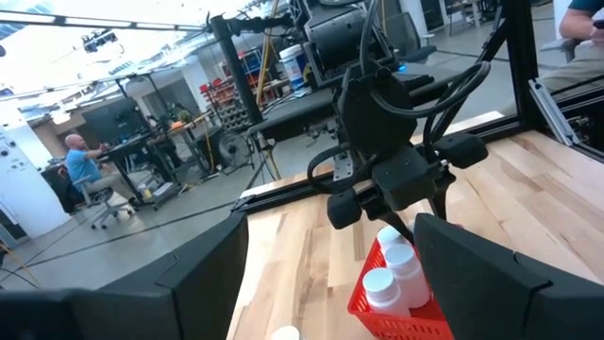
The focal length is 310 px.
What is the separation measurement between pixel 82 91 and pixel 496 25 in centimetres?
544.7

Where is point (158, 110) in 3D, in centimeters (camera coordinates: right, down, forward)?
(-219.0, -94.1, 454.1)

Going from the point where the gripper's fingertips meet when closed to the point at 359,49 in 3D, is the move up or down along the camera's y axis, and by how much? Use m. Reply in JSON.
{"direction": "up", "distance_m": 0.147}

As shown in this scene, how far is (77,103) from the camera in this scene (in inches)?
177.72

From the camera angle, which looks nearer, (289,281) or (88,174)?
(289,281)

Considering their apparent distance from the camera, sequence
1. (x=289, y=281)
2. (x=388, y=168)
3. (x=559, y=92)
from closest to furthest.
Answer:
(x=388, y=168) → (x=289, y=281) → (x=559, y=92)

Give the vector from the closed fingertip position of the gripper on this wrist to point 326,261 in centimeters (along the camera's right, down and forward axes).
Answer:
(2.6, 13.1, 41.0)

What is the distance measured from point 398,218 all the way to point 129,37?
207.96 inches

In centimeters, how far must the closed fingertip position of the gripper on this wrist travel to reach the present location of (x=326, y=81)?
22.8

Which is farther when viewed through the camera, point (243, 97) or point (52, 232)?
point (52, 232)

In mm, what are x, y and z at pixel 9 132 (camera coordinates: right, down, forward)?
(-4020, -551, 4126)

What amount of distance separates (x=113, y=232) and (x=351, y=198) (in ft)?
13.42

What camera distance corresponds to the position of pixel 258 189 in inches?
36.67

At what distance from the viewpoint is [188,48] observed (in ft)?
15.05

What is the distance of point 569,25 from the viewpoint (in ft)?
4.39

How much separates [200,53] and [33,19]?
6.963ft

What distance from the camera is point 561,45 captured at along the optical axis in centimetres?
137.2

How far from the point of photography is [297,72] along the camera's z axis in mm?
1307

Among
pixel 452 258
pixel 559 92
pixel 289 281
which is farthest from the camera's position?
pixel 559 92

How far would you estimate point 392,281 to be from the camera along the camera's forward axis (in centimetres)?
33.1

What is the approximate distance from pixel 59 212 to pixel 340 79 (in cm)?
533.7

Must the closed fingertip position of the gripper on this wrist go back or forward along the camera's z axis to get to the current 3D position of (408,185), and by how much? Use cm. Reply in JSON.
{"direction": "forward", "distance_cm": 17.5}

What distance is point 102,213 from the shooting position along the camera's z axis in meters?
3.94

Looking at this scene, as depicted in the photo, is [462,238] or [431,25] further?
[431,25]

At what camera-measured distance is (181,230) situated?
290.8 cm

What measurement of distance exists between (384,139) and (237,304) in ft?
1.28

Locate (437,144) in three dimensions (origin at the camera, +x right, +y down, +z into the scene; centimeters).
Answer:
(15.5, -3.4, 35.7)
